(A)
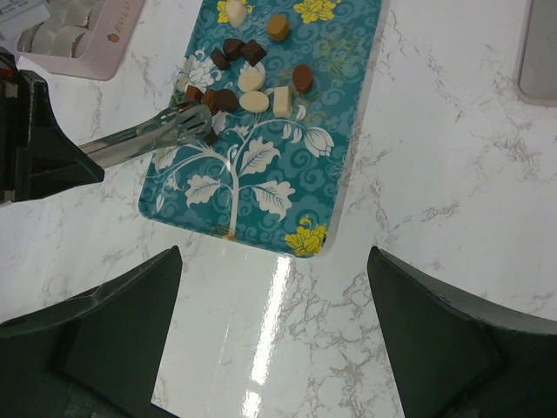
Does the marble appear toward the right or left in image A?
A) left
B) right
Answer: B)
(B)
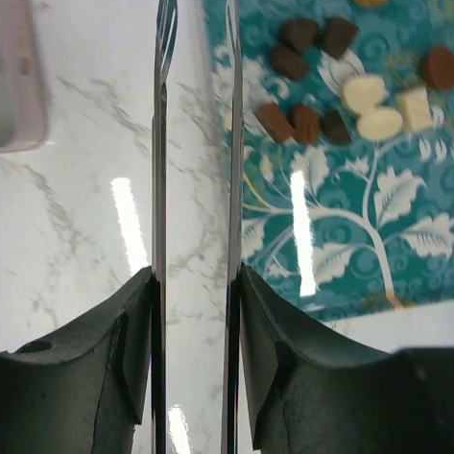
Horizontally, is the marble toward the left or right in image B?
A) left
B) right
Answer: A)
